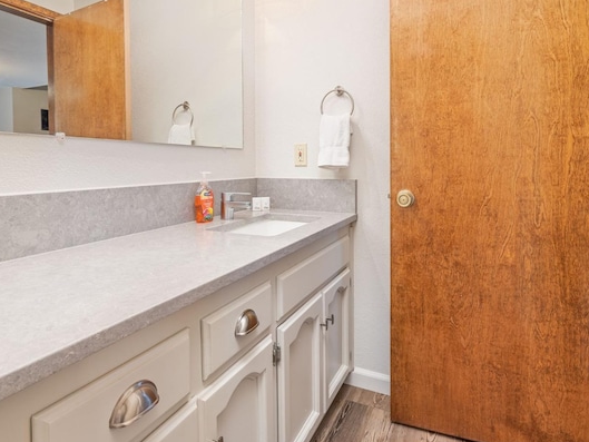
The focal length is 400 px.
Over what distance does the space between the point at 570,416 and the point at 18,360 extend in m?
1.64

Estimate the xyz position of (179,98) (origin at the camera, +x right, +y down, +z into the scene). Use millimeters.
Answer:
(-441, -470, 1527)

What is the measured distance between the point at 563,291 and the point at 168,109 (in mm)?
1507

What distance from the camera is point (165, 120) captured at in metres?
1.45

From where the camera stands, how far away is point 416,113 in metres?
1.48

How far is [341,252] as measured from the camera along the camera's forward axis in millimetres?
1664

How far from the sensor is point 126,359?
24.1 inches

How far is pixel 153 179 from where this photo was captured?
138cm

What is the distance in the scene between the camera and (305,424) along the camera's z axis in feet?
4.33

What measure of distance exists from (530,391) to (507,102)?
3.27 feet

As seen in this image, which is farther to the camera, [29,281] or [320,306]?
[320,306]

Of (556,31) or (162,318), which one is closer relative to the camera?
(162,318)

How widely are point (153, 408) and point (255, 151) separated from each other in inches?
59.2

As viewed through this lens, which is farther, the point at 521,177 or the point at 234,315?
the point at 521,177

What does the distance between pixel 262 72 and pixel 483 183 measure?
115 centimetres

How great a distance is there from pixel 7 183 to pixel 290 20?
1.43m

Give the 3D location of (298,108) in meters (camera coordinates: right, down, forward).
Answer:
(0.02, -0.53, 1.88)

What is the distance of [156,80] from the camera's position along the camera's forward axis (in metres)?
1.41

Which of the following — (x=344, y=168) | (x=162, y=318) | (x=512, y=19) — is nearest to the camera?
(x=162, y=318)

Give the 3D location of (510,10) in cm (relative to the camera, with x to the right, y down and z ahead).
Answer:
(71, -70, 134)

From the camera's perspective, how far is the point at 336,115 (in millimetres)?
1773

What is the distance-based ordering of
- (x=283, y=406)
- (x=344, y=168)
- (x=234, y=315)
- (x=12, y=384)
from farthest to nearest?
(x=344, y=168) → (x=283, y=406) → (x=234, y=315) → (x=12, y=384)

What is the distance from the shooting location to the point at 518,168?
138cm
